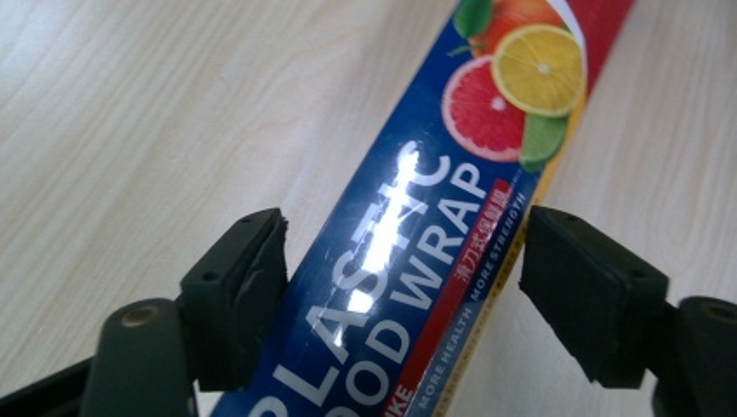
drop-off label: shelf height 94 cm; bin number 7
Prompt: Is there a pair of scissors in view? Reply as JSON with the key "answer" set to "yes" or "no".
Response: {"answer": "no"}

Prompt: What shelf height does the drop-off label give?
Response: 94 cm

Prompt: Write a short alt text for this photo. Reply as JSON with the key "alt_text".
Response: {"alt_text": "Two black gripper fingers on either side of a long, printed carton lying on a pale wood-grain surface."}

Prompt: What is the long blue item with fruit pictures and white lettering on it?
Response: a box of plastic food wrap

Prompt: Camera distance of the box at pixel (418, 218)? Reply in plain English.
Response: The range from the camera to the box at pixel (418, 218) is 10.0 centimetres.

